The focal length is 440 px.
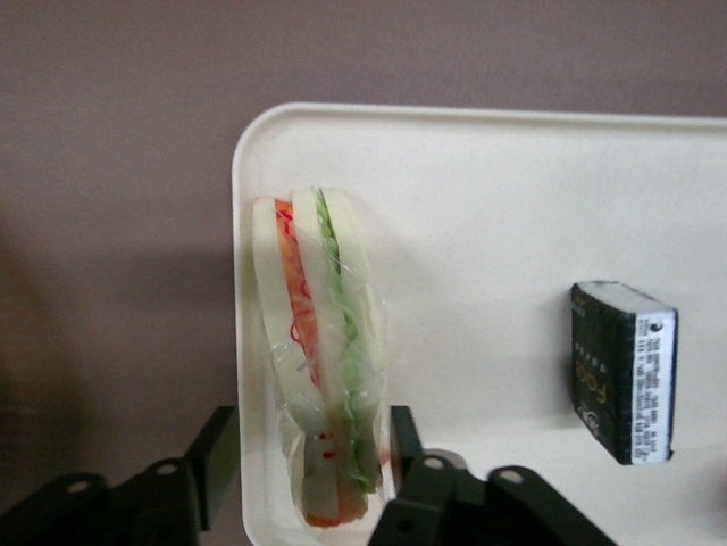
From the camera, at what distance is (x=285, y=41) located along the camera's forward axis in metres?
0.219

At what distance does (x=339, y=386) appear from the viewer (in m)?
0.167

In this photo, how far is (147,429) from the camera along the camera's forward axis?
266 mm

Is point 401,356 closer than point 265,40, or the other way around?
point 265,40

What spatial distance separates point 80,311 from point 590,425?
0.943 ft

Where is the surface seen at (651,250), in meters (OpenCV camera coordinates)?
(0.154, -0.015, 0.236)

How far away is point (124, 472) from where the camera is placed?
10.70 inches

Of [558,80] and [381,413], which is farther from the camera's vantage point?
[558,80]

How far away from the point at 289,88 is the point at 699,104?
0.206 meters

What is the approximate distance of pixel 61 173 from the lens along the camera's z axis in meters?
0.235

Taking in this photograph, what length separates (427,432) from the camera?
25.9 centimetres

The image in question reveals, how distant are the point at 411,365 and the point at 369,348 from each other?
84 mm

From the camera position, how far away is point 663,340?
0.188m

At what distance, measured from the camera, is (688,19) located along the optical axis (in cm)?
21.2

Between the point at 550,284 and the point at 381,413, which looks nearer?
the point at 381,413

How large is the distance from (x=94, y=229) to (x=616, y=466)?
33.2cm

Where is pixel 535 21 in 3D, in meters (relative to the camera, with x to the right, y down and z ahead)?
(0.083, -0.126, 0.214)
